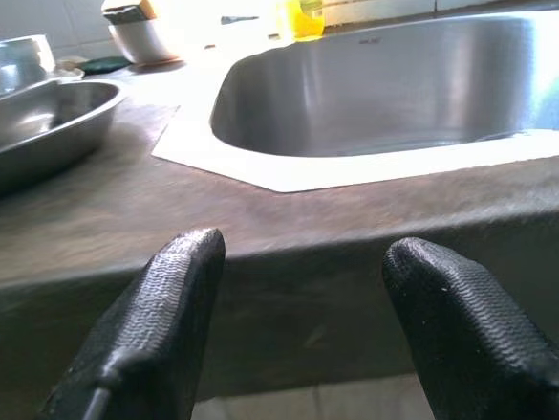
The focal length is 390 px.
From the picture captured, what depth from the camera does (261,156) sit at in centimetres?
19.3

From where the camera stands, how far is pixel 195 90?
35.9 centimetres

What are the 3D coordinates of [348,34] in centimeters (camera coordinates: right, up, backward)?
(9.9, 25.1, -55.2)

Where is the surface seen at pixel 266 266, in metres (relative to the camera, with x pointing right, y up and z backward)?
(-0.004, -0.018, -0.126)

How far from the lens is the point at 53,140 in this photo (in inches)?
7.27

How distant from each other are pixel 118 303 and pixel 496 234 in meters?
0.11

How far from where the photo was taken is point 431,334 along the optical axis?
0.08 m

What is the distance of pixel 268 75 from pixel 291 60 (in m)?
0.04

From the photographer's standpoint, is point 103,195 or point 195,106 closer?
point 103,195

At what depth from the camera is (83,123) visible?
197 mm

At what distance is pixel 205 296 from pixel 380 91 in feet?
1.84

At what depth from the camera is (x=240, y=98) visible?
466mm

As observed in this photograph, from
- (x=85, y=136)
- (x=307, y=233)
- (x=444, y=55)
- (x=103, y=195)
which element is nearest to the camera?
(x=307, y=233)

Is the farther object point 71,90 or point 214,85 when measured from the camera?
point 214,85

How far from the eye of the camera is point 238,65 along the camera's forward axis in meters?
0.48

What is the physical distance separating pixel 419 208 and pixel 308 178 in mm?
49

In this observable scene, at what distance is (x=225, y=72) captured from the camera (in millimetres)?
422

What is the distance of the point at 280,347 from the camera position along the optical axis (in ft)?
0.49

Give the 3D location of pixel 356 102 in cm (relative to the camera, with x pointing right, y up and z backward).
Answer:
(11.9, 16.4, -59.1)

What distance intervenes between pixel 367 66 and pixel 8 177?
1.657ft

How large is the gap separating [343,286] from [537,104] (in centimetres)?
51.9

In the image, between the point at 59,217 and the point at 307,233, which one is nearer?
the point at 307,233

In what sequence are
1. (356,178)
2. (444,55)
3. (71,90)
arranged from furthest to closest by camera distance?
(444,55), (71,90), (356,178)
